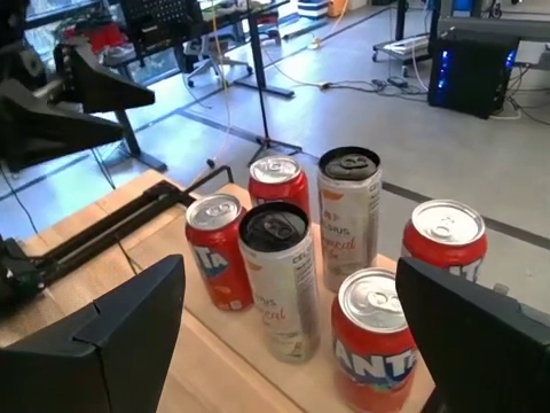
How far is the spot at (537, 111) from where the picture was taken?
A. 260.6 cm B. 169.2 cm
A. 260.6 cm
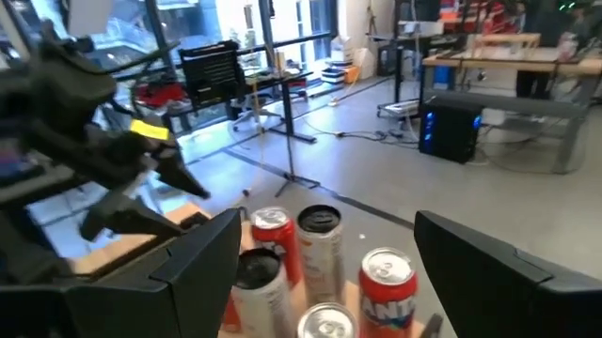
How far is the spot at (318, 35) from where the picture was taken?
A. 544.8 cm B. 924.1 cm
A. 544.8 cm
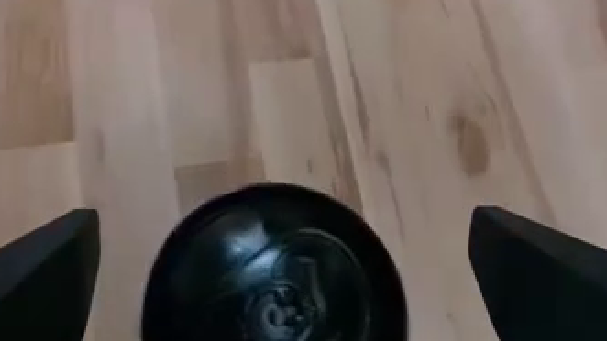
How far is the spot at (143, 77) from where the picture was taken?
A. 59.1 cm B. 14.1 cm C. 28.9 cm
C. 28.9 cm
